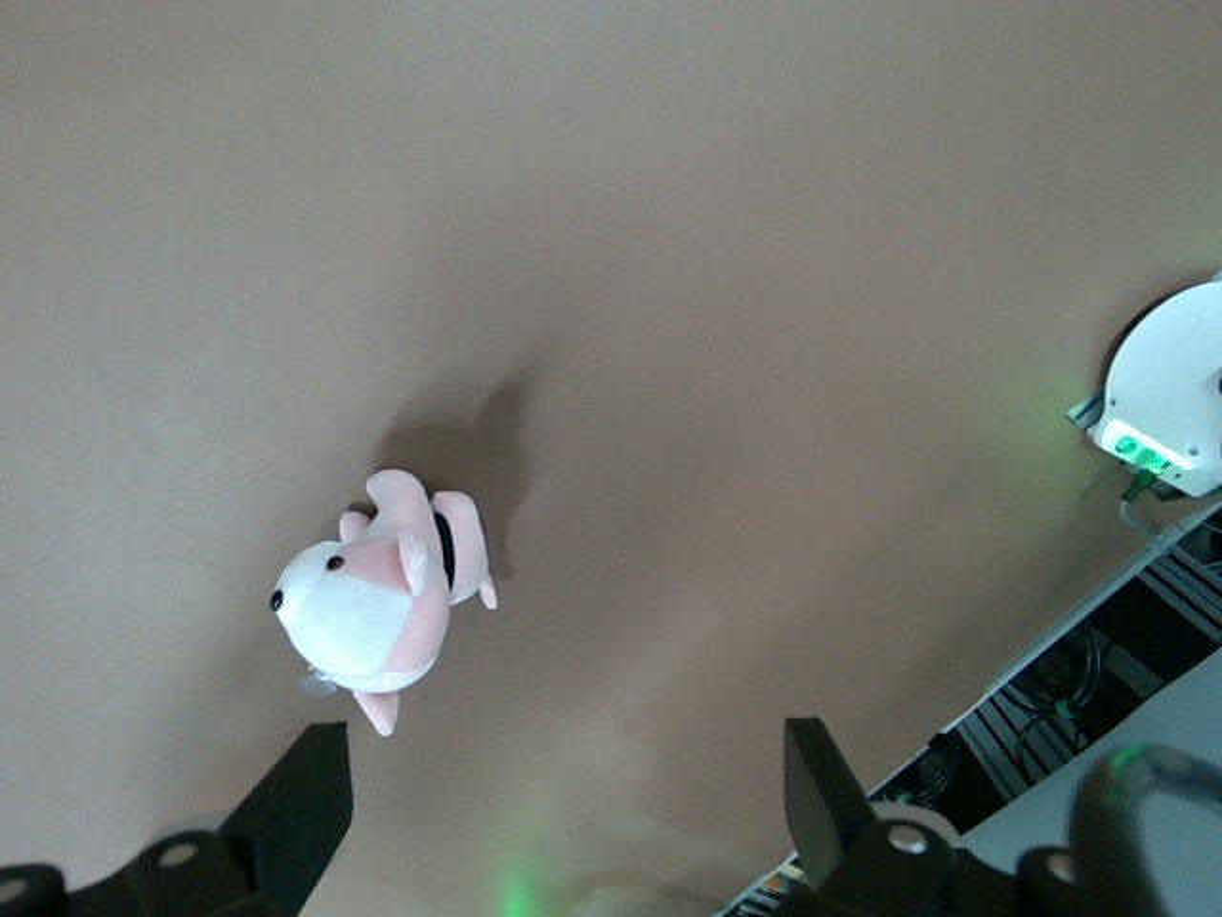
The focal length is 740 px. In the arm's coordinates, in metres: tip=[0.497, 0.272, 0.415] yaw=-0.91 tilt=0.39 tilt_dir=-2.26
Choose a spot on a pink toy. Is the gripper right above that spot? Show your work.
Pink toy: pixel (363, 600)
Spot straight below the gripper: (539, 269)
Gap right in the image ≈ -0.121 m
Gap up in the image ≈ -0.164 m
Image right, in the arm's axes = (cos(yaw), sin(yaw)) = (cos(-0.91), sin(-0.91)) = (0.614, -0.790)
Image up, in the arm's axes = (-sin(yaw), cos(yaw)) = (0.790, 0.614)
Move = gap right × image right + gap up × image up = -0.121 × (0.614, -0.790) + (-0.164) × (0.790, 0.614) = (-0.204, -0.005) m
New position = tip + move = (0.497, 0.272) + (-0.204, -0.005) = (0.293, 0.267) m
Length of the move = √((-0.204)² + (-0.005)²) = 0.204 m
Lined up (within 0.02 m)? 0.204 ≥ 0.02, so no
